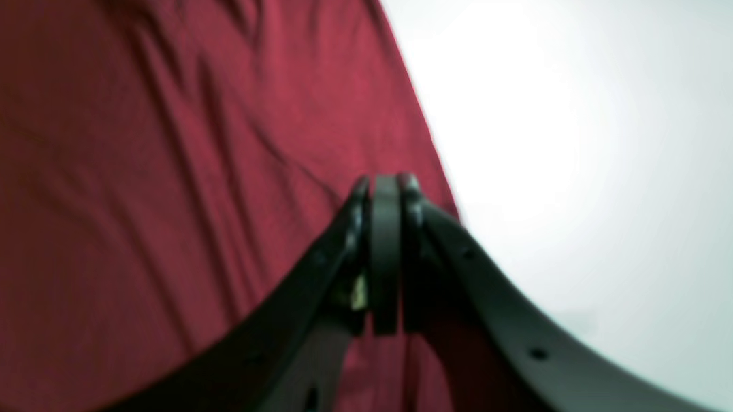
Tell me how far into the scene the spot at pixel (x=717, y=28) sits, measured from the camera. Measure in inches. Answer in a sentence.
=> Looking through the camera, the spot at pixel (x=717, y=28) is about 12.0 inches away.
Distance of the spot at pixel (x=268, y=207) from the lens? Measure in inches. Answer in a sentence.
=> From the lens, the spot at pixel (x=268, y=207) is about 10.1 inches away.
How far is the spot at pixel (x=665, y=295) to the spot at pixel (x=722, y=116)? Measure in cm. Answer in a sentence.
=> The segment joining the spot at pixel (x=665, y=295) and the spot at pixel (x=722, y=116) has a length of 16.5 centimeters.
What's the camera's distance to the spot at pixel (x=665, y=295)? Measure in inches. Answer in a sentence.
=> The distance from the camera to the spot at pixel (x=665, y=295) is 9.5 inches.
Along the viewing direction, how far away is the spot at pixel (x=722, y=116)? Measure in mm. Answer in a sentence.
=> Looking through the camera, the spot at pixel (x=722, y=116) is about 281 millimeters away.
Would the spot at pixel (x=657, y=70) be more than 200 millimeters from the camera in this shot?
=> yes
